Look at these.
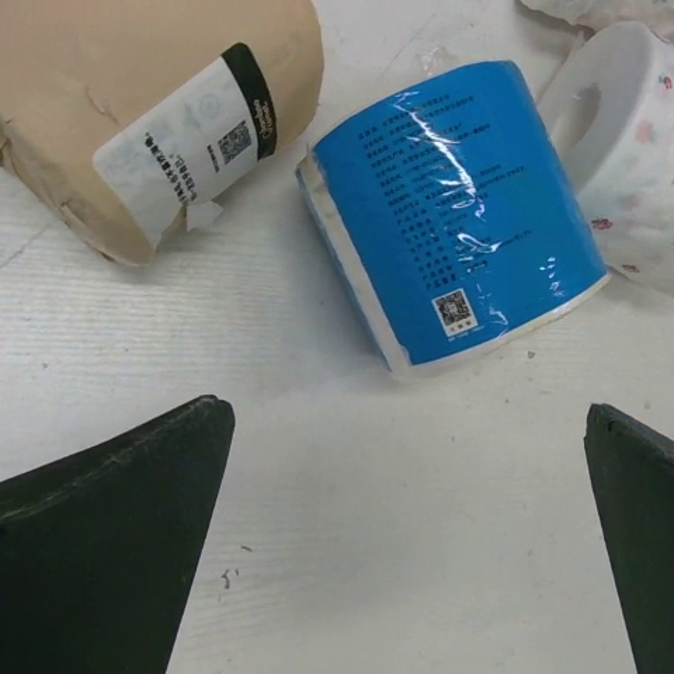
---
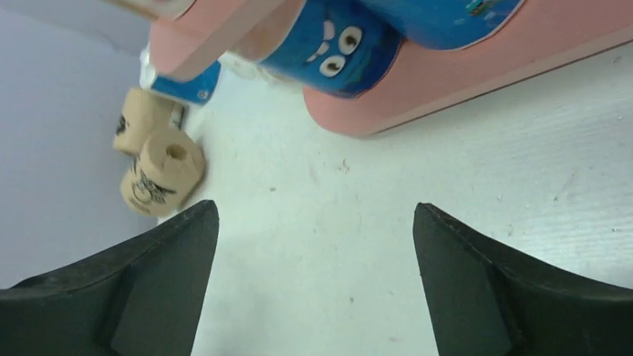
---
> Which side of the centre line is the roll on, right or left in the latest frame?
left
